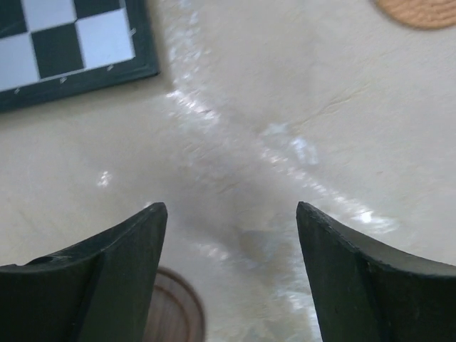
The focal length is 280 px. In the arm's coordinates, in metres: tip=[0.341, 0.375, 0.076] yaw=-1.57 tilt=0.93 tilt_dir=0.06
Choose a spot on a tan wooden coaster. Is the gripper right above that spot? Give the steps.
Tan wooden coaster: pixel (429, 14)
Spot straight below the gripper: (238, 203)
Error right in the picture ~ 0.137 m
Error up in the picture ~ 0.134 m
Picture right, in the arm's axes = (cos(yaw), sin(yaw)) = (cos(-1.57), sin(-1.57)) = (0.001, -1.000)
Picture up, in the arm's axes = (-sin(yaw), cos(yaw)) = (1.000, 0.001)
Move = error right * picture right + error up * picture up = 0.137 * (0.001, -1.000) + 0.134 * (1.000, 0.001) = (0.134, -0.137) m
New position = tip + move = (0.341, 0.375) + (0.134, -0.137) = (0.475, 0.238) m
Length of the move = sqrt(0.134**2 + (-0.137)**2) = 0.192 m
Lined up (within 0.02 m)? 0.192 >= 0.02, so no
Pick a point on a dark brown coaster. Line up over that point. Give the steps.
Dark brown coaster: pixel (176, 311)
Spot straight below the gripper: (238, 203)
Error right in the picture ~ -0.047 m
Error up in the picture ~ -0.081 m
Picture right, in the arm's axes = (cos(yaw), sin(yaw)) = (cos(-1.57), sin(-1.57)) = (0.001, -1.000)
Picture up, in the arm's axes = (-sin(yaw), cos(yaw)) = (1.000, 0.001)
Move = error right * picture right + error up * picture up = -0.047 * (0.001, -1.000) + (-0.081) * (1.000, 0.001) = (-0.081, 0.047) m
New position = tip + move = (0.341, 0.375) + (-0.081, 0.047) = (0.260, 0.422) m
Length of the move = sqrt((-0.081)**2 + 0.047**2) = 0.094 m
Lined up before the move (within 0.02 m)? 0.094 >= 0.02, so no
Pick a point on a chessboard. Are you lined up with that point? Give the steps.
Chessboard: pixel (65, 48)
Spot straight below the gripper: (238, 203)
Error right in the picture ~ -0.121 m
Error up in the picture ~ 0.111 m
Picture right, in the arm's axes = (cos(yaw), sin(yaw)) = (cos(-1.57), sin(-1.57)) = (0.001, -1.000)
Picture up, in the arm's axes = (-sin(yaw), cos(yaw)) = (1.000, 0.001)
Move = error right * picture right + error up * picture up = -0.121 * (0.001, -1.000) + 0.111 * (1.000, 0.001) = (0.111, 0.121) m
New position = tip + move = (0.341, 0.375) + (0.111, 0.121) = (0.452, 0.496) m
Length of the move = sqrt(0.111**2 + 0.121**2) = 0.164 m
Lined up (within 0.02 m)? 0.164 >= 0.02, so no
